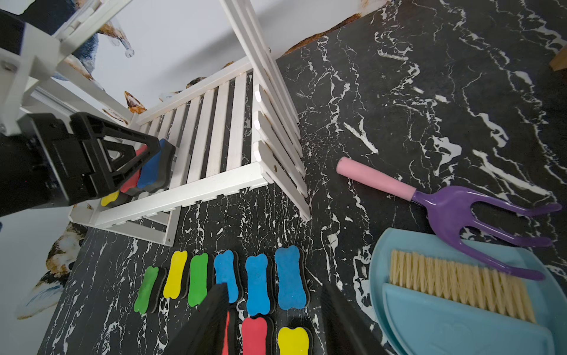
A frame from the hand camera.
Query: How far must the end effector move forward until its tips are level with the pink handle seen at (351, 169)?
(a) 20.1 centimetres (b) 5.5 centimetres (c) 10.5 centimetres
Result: (a) 20.1 centimetres
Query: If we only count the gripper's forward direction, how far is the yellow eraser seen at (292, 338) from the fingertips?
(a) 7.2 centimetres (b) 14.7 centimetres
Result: (a) 7.2 centimetres
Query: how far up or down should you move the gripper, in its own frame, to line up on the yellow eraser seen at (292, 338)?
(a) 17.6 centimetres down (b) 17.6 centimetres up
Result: (a) 17.6 centimetres down
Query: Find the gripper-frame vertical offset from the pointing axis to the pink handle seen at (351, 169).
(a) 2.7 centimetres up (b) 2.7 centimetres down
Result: (b) 2.7 centimetres down
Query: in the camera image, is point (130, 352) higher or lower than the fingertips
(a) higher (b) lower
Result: (b) lower
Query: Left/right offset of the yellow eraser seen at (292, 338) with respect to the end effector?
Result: 1.6 centimetres right.
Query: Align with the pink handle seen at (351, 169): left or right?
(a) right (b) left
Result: (a) right
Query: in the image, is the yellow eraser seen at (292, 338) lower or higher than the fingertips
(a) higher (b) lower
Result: (b) lower
